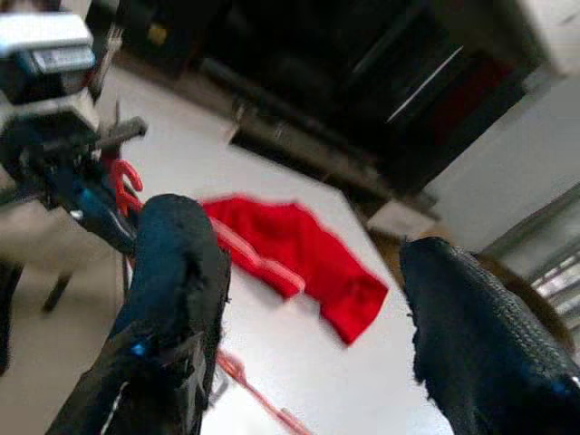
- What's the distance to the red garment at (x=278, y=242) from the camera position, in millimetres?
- 648mm
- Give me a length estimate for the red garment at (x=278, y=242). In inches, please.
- 14.9in
